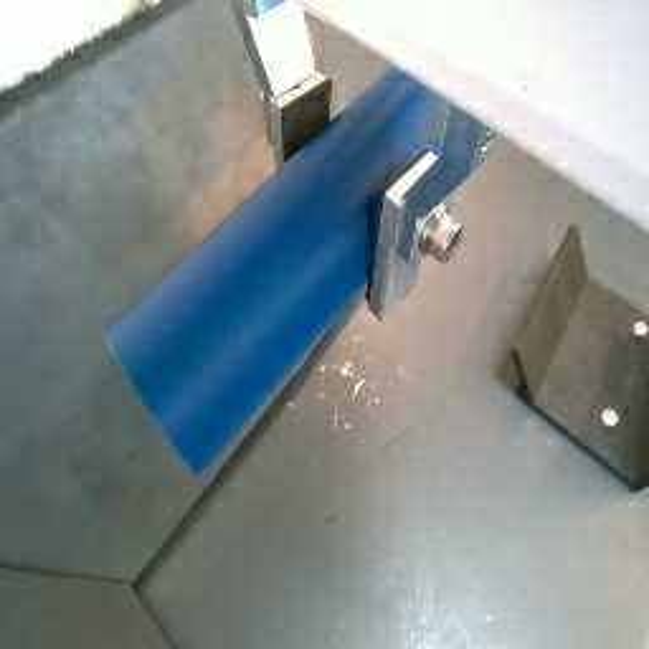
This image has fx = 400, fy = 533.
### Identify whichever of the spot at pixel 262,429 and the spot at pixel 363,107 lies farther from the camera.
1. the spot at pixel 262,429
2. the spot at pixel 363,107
1

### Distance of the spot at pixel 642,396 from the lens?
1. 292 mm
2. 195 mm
1

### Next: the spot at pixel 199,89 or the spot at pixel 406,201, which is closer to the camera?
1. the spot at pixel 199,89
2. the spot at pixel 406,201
2

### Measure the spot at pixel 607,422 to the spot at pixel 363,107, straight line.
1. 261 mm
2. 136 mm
1

